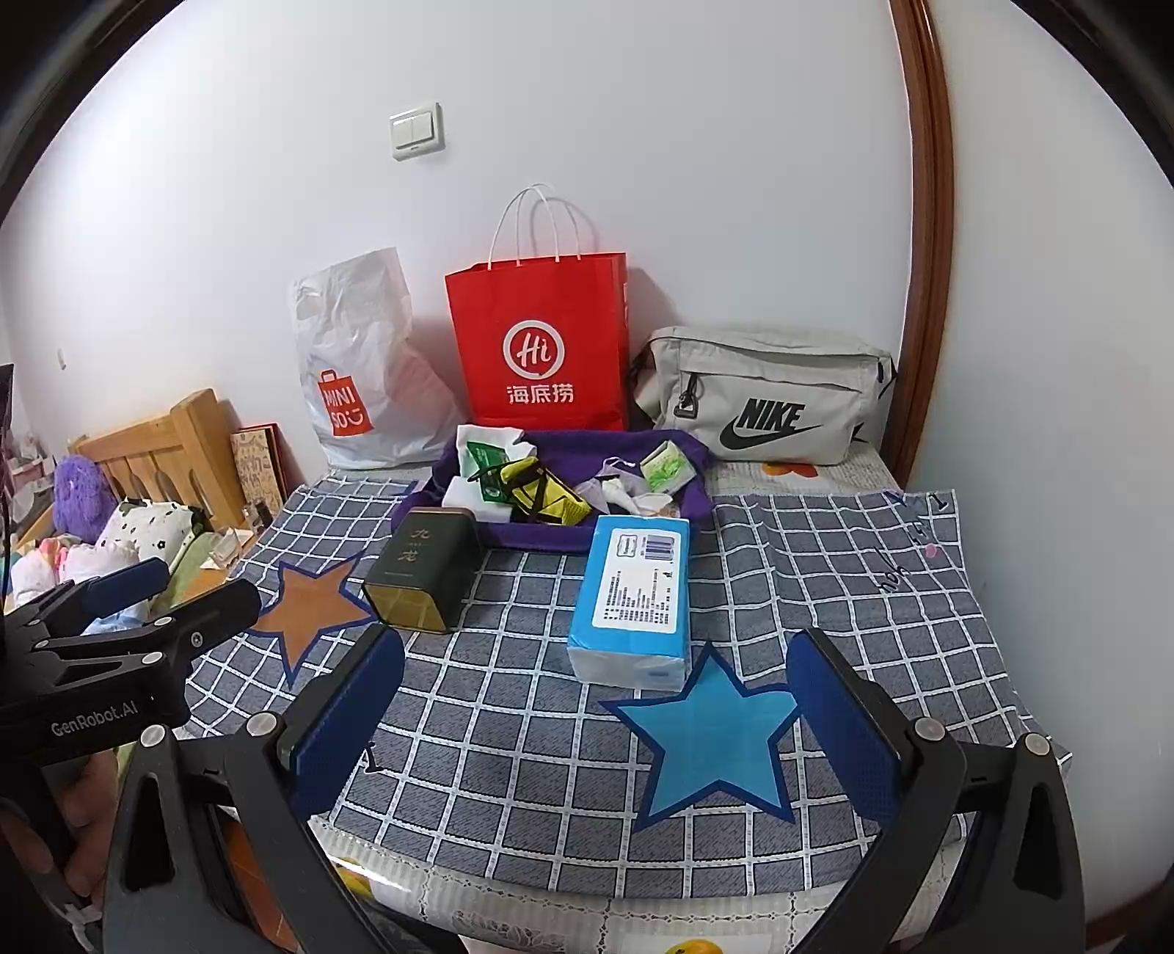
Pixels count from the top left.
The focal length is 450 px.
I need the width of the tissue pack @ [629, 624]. The tissue pack @ [629, 624]: about 8.8 centimeters.
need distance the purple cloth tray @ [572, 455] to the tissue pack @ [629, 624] I get 34.6 centimeters.
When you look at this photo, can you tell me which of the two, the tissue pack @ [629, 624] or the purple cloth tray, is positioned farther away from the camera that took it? the purple cloth tray
